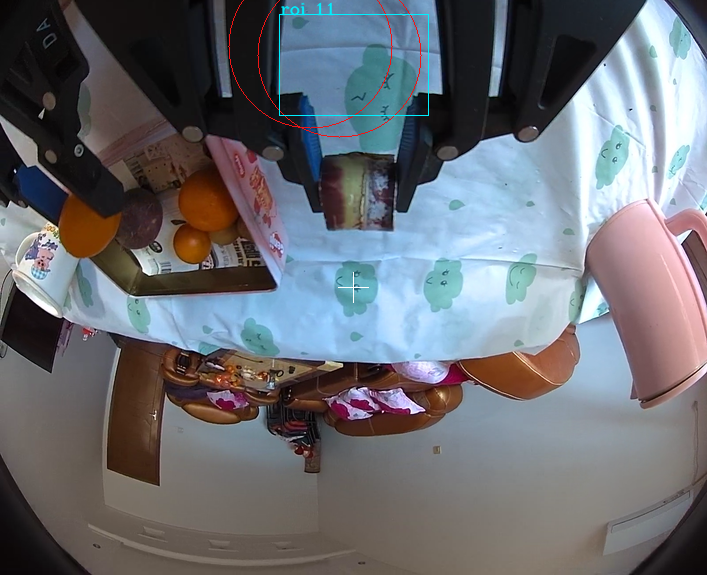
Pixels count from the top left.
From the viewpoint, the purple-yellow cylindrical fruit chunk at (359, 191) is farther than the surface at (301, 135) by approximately 2.4 cm.
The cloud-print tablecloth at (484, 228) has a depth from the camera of 22.6 cm.
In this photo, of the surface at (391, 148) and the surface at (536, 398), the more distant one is the surface at (536, 398).
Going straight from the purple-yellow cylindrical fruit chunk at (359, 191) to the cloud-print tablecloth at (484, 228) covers 17.2 cm.
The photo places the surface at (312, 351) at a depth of 29.1 cm.
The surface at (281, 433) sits 339.2 cm from the camera.
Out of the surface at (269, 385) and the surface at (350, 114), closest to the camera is the surface at (350, 114).
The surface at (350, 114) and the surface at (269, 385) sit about 193.0 cm from each other.
